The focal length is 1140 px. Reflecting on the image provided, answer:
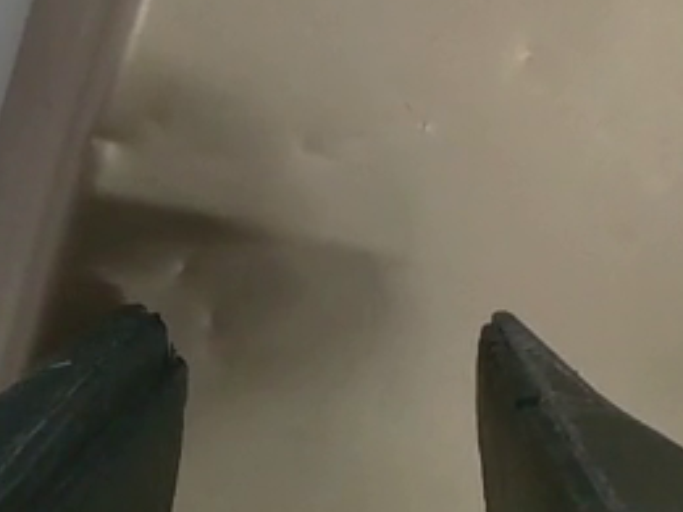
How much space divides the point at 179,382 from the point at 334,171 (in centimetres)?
3.5

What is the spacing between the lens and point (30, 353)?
14.8 cm

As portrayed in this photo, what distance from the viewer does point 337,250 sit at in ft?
0.521

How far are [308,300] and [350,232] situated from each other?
0.011 m

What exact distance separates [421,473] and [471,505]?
0.039 feet

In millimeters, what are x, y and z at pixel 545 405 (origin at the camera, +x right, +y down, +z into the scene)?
(19, 14, 106)

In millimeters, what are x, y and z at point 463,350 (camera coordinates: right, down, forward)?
(18, 14, 171)

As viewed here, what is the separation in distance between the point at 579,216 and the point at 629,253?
12 millimetres

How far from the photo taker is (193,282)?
0.153 metres

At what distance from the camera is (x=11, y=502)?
0.280 ft

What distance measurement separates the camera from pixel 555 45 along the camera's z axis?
16.2 centimetres

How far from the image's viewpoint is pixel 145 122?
14.5 centimetres

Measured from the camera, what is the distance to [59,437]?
0.100m

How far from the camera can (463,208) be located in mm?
162

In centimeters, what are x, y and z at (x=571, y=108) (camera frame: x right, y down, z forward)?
(3.4, -2.2, 16.6)

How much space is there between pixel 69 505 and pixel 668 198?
0.368 ft

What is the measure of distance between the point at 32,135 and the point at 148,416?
0.176 ft

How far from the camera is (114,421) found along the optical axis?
11.4 cm
